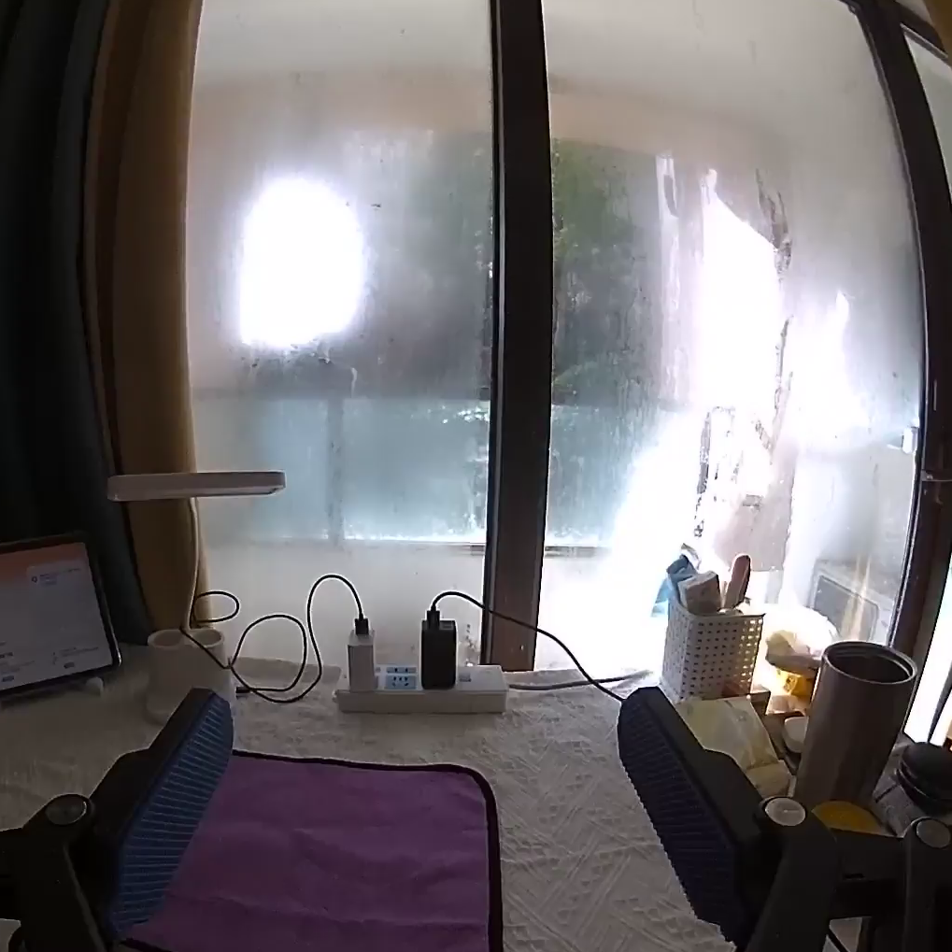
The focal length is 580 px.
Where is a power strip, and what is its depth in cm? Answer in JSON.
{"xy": [481, 689], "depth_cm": 62.4}
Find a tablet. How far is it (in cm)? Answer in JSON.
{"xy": [14, 617], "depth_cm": 54.7}
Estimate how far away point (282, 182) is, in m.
0.700
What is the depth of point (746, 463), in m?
0.779
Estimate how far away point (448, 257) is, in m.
0.735
